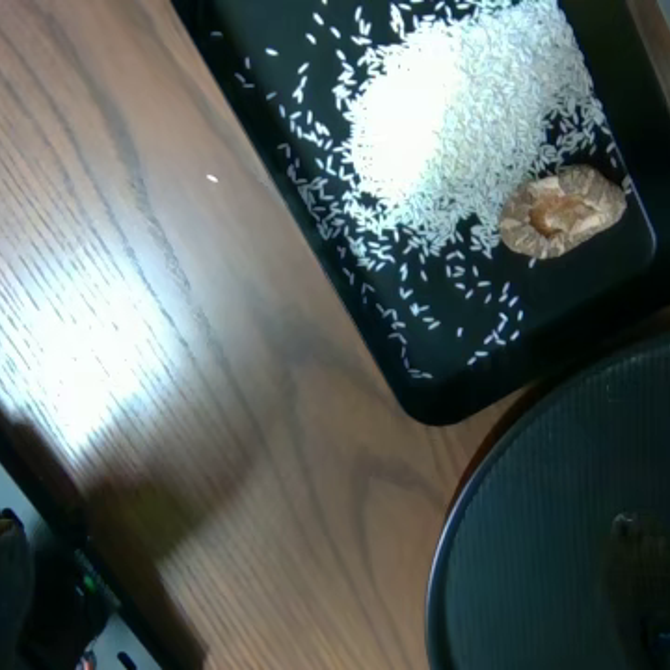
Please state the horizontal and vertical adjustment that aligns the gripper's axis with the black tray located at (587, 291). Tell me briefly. It's 15.7 cm to the right and 5.9 cm down.
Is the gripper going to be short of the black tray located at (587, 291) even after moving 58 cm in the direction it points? No.
